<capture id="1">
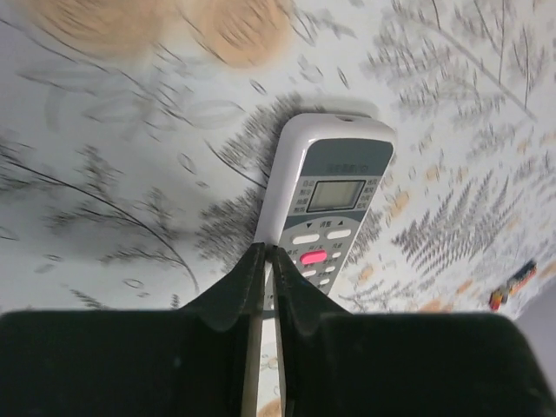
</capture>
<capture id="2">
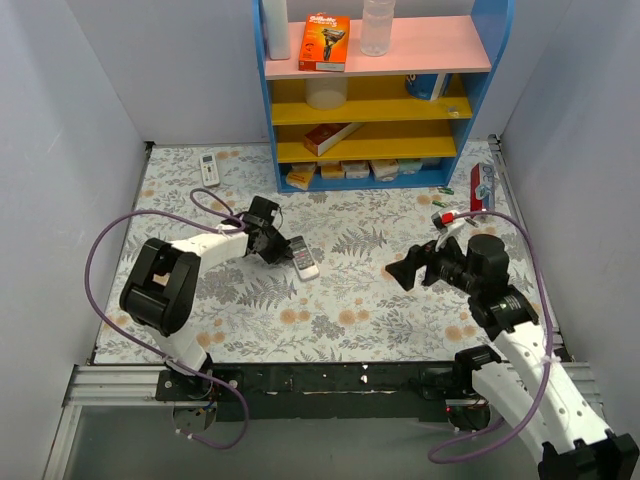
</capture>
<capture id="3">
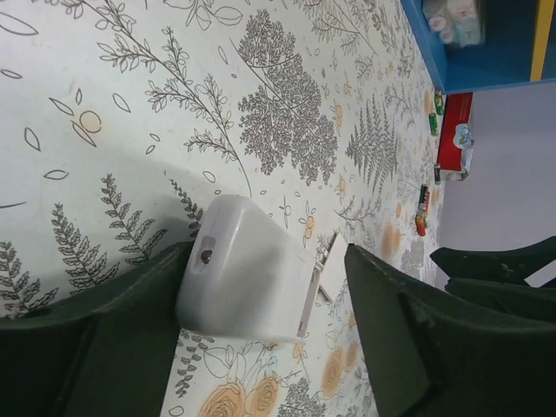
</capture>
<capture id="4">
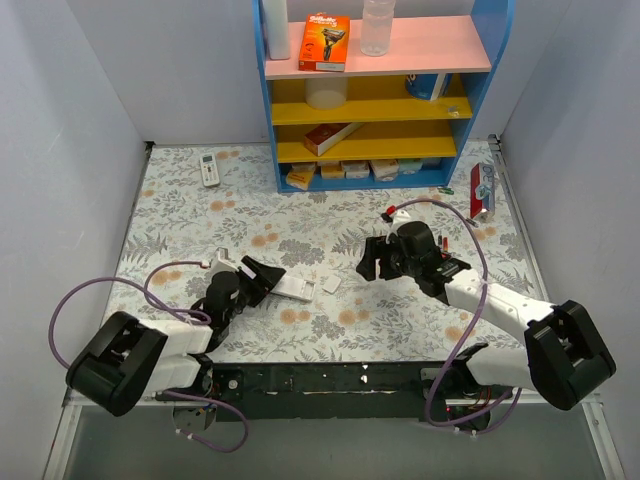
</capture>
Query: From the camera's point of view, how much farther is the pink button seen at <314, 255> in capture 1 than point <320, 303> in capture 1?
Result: 8.5 centimetres
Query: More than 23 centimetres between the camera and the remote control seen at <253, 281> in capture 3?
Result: nope
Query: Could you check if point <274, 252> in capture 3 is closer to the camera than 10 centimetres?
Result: nope
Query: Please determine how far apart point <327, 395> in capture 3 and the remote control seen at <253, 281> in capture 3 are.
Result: 20.6 centimetres
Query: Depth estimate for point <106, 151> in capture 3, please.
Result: 12.0 centimetres
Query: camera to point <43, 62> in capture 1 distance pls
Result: 8.8 centimetres
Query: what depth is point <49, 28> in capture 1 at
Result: 8.5 centimetres
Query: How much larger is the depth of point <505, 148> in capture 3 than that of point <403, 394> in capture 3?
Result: 62.7 centimetres
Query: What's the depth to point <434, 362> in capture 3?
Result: 7.1 centimetres
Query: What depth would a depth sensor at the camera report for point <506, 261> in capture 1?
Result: 36.7 centimetres
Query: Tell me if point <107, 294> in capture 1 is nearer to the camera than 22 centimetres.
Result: yep
